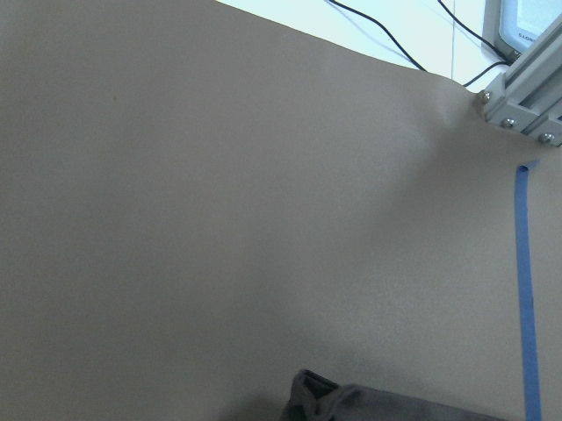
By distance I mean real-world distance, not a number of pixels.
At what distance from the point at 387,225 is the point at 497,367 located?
10.1 cm

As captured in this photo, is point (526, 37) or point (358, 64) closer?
point (358, 64)

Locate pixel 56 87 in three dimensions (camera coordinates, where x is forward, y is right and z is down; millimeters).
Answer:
(244, -135, -75)

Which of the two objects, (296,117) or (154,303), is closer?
(154,303)

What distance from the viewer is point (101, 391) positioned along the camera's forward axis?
18.1 centimetres

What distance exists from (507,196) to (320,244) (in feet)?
0.492

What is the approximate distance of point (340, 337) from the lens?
217 mm

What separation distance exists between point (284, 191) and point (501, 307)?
150 mm

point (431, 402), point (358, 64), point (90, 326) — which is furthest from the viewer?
point (358, 64)

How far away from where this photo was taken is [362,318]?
225mm

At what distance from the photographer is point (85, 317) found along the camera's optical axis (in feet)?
0.634

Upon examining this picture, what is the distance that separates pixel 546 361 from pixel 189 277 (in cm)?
21.4

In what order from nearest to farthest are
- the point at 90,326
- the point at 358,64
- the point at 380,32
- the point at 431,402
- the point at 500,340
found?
1. the point at 90,326
2. the point at 431,402
3. the point at 500,340
4. the point at 358,64
5. the point at 380,32

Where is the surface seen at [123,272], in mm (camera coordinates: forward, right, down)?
(206, -80, 30)

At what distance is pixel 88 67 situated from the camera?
25.6 centimetres

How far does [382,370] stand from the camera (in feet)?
0.705

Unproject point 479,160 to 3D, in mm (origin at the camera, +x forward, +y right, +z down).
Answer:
(298, 145, -39)

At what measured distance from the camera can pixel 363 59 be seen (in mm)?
317

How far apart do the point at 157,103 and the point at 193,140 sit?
35 millimetres

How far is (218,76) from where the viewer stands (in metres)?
0.277

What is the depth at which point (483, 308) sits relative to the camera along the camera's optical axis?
24.5 cm

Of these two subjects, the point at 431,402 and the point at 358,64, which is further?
the point at 358,64

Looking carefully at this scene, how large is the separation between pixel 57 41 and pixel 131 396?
0.220m
